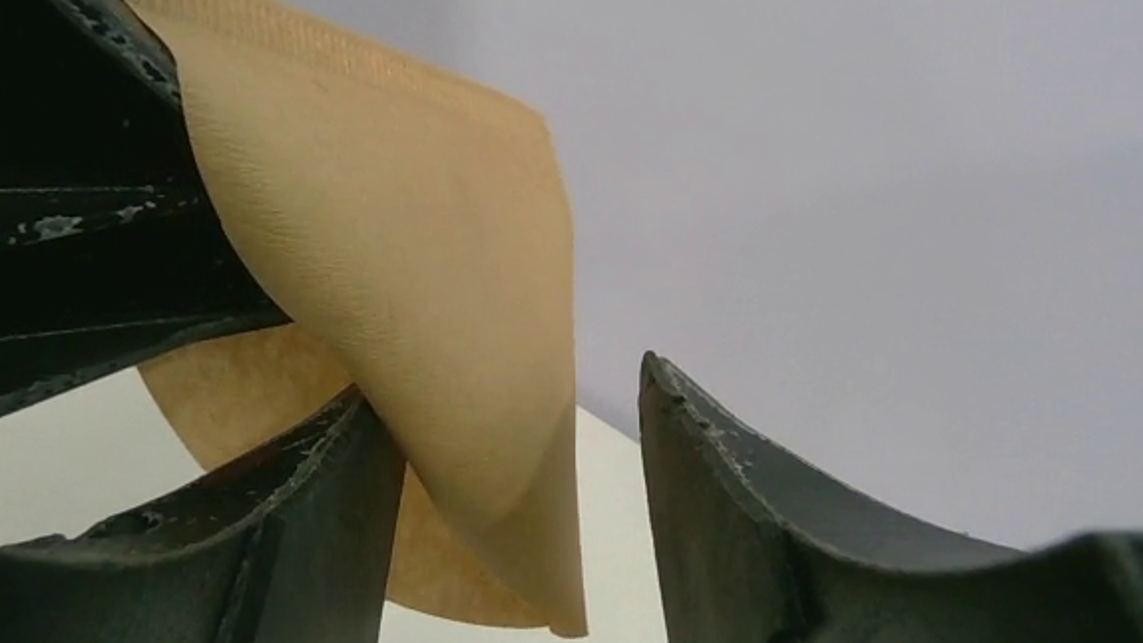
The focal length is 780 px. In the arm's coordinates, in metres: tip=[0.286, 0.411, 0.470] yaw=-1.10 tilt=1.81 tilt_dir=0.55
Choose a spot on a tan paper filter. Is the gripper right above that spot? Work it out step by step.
Tan paper filter: at (387, 194)
Where the gripper would land: (523, 371)
Gap right in the picture ≈ -0.033 m
Gap up in the picture ≈ -0.008 m (measured in the arm's xy plane; from this camera angle, the point appears above the landing spot)
Picture right, in the arm's axes = (cos(yaw), sin(yaw)) = (cos(-1.10), sin(-1.10)) = (0.454, -0.891)
Picture up, in the arm's axes = (-sin(yaw), cos(yaw)) = (0.891, 0.454)
Move = gap right · picture right + gap up · picture up = -0.033 · (0.454, -0.891) + (-0.008) · (0.891, 0.454) = (-0.022, 0.026) m
Target = tip + move = (0.286, 0.411) + (-0.022, 0.026) = (0.264, 0.437) m
Length of the move = √((-0.022)² + 0.026²) = 0.034 m
Lined up (within 0.02 m)? 0.034 ≥ 0.02, so no
